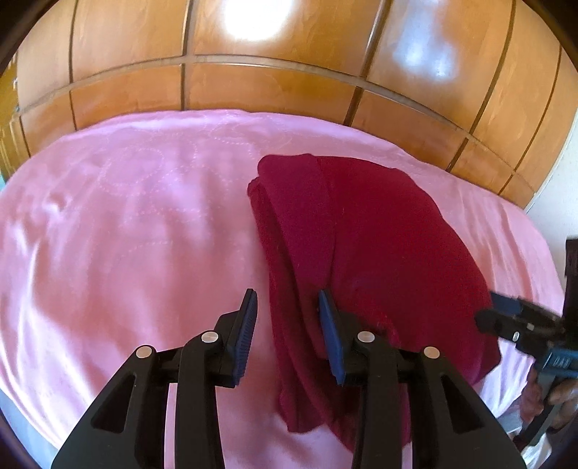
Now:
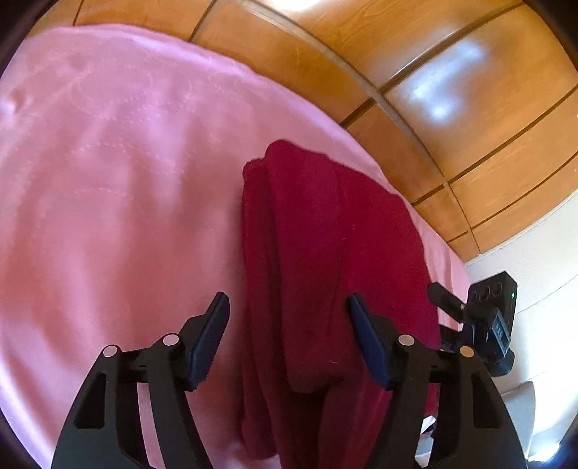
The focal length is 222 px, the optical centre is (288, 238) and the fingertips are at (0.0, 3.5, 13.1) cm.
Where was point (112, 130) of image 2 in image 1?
[144, 202]
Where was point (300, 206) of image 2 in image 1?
[288, 207]
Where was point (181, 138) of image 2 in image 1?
[199, 190]
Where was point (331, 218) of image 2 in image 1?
[320, 209]
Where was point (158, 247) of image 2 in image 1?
[197, 272]
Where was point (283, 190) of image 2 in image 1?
[273, 200]
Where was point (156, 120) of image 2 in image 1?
[176, 183]
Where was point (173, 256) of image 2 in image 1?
[210, 275]
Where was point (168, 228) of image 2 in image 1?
[203, 257]
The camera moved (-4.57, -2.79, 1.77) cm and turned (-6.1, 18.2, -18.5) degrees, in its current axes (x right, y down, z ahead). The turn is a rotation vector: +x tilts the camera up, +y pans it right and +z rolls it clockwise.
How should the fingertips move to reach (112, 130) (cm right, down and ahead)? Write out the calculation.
Same point in image 1: (144, 202)
Lens distortion: too large to triangulate
Depth ≈ 12.7 cm
Right of the camera ≈ -15.1 cm
Down from the camera ≈ -9.2 cm
Offset = (right, down, depth) - fingertips = (-15.1, -9.2, 12.7) - (0.0, 3.5, 13.1) = (-15.1, -12.7, -0.4) cm
Is that point where the fingertips would close? no
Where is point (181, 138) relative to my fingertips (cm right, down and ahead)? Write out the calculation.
Same point in image 1: (199, 190)
Lens distortion: too large to triangulate
Depth ≈ 17.2 cm
Right of the camera ≈ -9.9 cm
Down from the camera ≈ -9.2 cm
Offset = (right, down, depth) - fingertips = (-9.9, -9.2, 17.2) - (0.0, 3.5, 13.1) = (-9.9, -12.7, 4.1) cm
Is that point where the fingertips would close? no
